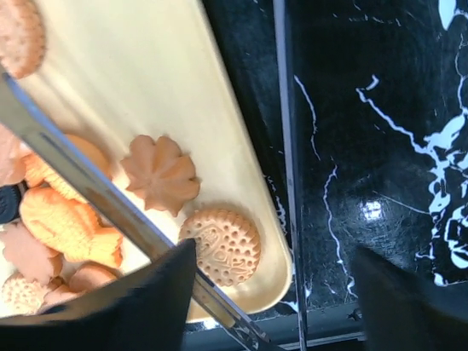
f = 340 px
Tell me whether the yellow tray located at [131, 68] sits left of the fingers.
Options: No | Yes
Yes
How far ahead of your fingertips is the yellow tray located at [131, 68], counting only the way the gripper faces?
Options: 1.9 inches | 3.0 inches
3.0 inches
